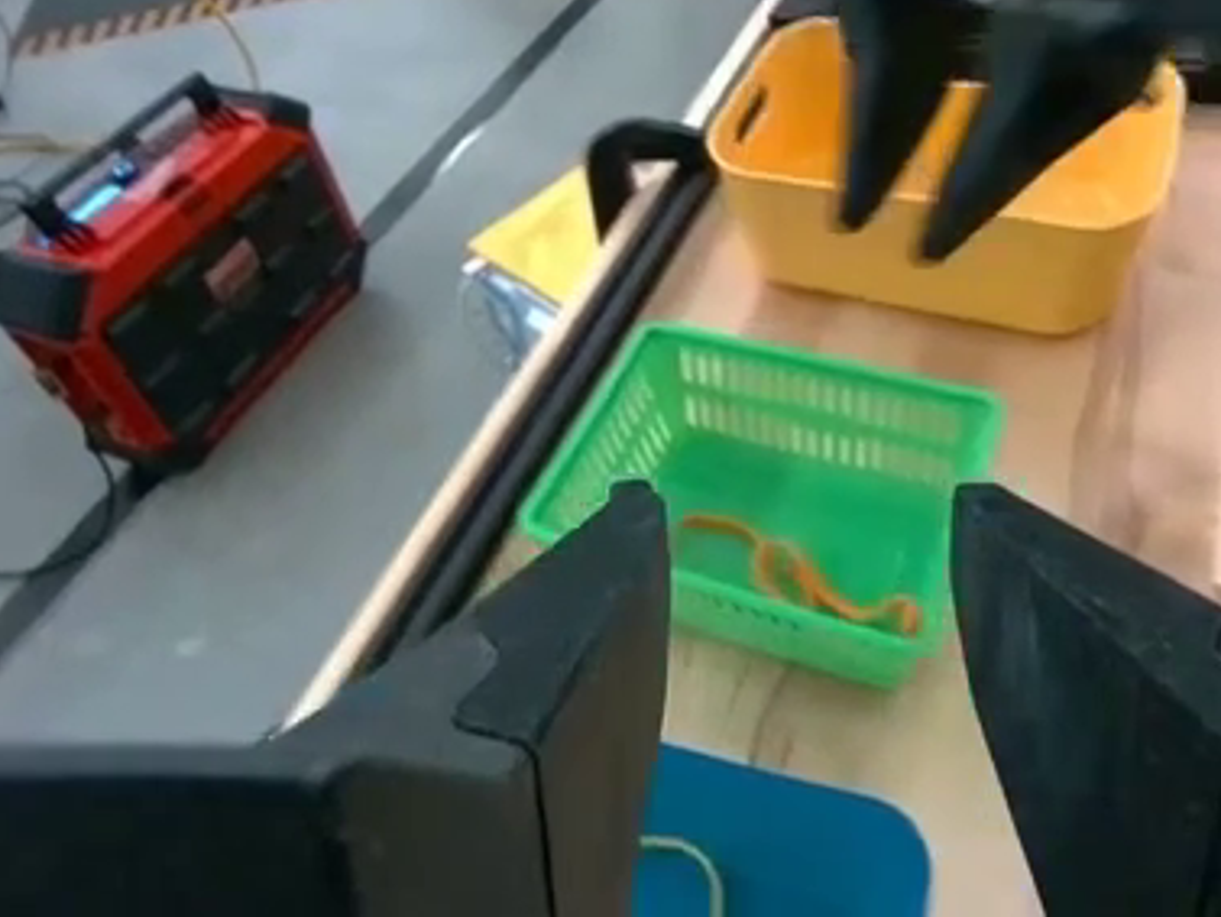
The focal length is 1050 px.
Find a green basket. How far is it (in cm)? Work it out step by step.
Pixel: (808, 445)
Edges: (716, 636), (793, 352)
Size in pixels = √((793 − 716)² + (636 − 352)²) = 294 px
True size ≈ 11.4 cm
Distance from the camera = focal length × true size ÷ size in pixels = 1050 × 11.4 ÷ 294 = 40.7 cm
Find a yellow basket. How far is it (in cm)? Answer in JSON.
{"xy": [1038, 273], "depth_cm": 44.9}
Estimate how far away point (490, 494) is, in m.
0.437
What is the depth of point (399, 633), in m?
0.392
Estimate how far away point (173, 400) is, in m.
1.531
